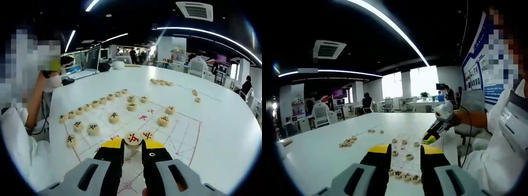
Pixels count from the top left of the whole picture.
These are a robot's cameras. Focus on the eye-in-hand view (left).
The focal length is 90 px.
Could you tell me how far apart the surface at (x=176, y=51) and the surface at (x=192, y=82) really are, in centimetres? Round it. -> 376 centimetres
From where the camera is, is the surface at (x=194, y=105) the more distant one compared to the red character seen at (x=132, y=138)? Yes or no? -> yes
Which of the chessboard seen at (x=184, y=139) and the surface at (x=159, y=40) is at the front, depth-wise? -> the chessboard seen at (x=184, y=139)
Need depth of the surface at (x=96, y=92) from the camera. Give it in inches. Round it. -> 14 inches
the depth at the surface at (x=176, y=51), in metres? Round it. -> 3.19 metres
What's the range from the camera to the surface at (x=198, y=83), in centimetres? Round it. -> 52 centimetres
